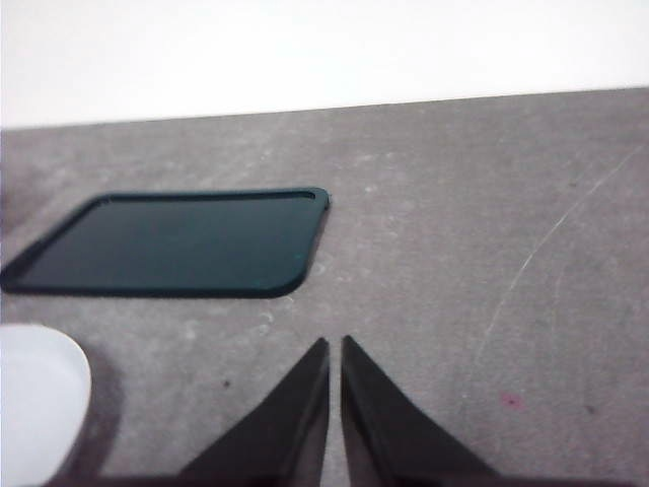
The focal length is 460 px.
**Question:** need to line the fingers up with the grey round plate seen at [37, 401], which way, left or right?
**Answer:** Looks like left.

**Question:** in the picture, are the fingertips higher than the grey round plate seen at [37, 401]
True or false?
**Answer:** True.

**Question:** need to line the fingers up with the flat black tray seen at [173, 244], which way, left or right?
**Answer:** Looks like left.

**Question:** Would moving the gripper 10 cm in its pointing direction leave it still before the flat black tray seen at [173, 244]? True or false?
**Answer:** True.

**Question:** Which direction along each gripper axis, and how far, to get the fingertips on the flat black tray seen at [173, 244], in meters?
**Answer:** Go 0.140 m to the left, 0.076 m down and 0.272 m forward.

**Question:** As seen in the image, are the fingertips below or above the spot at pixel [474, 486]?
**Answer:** The fingertips appear above the spot at pixel [474, 486] in the image.

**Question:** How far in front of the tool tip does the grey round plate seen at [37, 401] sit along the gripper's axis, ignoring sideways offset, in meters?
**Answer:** 0.114 m from the fingertips.

